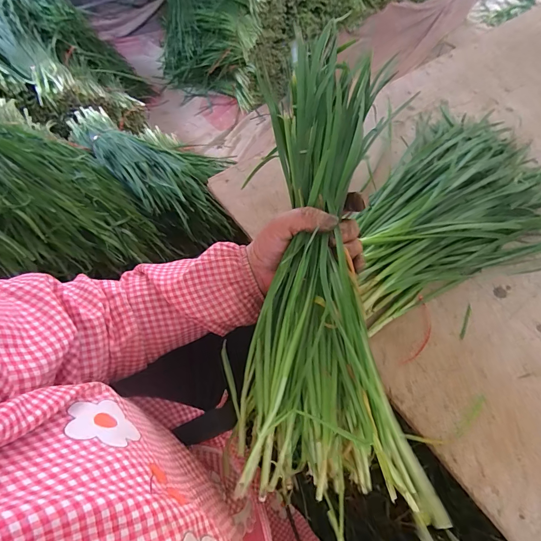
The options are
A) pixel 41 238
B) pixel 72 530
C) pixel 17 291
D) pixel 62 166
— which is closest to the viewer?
pixel 72 530

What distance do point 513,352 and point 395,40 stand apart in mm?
1295

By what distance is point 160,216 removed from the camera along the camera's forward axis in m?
0.747

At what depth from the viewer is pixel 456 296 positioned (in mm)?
463

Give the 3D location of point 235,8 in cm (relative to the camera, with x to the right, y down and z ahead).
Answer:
(-11.1, -82.7, 107.0)

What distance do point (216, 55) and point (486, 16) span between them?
1243 millimetres

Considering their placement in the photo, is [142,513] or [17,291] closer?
[142,513]

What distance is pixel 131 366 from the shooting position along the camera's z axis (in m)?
0.331

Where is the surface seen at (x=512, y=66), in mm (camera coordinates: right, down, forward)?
(500, -422, 702)

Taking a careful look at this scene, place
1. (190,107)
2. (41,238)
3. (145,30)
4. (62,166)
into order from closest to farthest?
(41,238) → (62,166) → (190,107) → (145,30)

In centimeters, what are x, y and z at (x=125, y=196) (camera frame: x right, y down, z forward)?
(-31.8, -16.3, 74.4)

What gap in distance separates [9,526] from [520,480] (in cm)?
45.1

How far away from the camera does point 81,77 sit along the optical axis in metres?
0.994

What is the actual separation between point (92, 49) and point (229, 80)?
461 mm

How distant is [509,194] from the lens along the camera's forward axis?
20.33 inches

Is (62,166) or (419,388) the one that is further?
(62,166)

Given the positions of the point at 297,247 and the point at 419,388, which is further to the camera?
the point at 419,388

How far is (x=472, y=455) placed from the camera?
0.373m

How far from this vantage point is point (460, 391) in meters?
0.406

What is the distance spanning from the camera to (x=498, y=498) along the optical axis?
1.159 feet

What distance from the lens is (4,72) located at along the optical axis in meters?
0.838

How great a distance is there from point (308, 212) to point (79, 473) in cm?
23.4

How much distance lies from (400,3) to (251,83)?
0.588m
